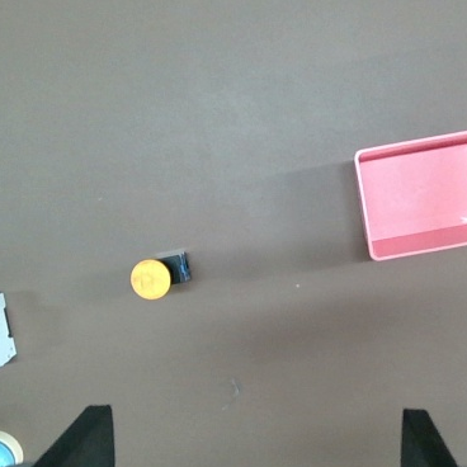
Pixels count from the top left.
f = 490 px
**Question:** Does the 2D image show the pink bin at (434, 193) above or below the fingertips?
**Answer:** above

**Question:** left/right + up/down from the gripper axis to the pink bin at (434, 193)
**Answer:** right: 167 mm; up: 70 mm

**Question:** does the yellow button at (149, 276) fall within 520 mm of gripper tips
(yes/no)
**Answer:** yes

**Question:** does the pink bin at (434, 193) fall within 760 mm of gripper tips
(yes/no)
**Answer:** yes

